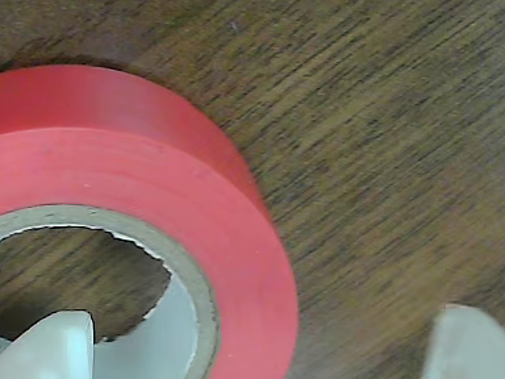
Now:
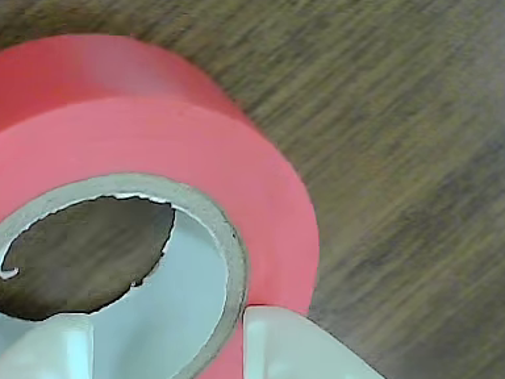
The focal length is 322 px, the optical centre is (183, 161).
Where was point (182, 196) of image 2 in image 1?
moved
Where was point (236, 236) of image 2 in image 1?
moved
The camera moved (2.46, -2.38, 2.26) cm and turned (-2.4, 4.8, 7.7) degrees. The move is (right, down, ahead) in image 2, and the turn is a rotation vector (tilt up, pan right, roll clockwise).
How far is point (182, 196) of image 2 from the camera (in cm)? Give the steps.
Match in image 1: it moved, so can't triangulate
Depth by eye: about 9.4 cm
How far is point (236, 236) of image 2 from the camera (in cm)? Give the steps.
Match in image 1: it moved, so can't triangulate
Depth by eye: about 10.3 cm
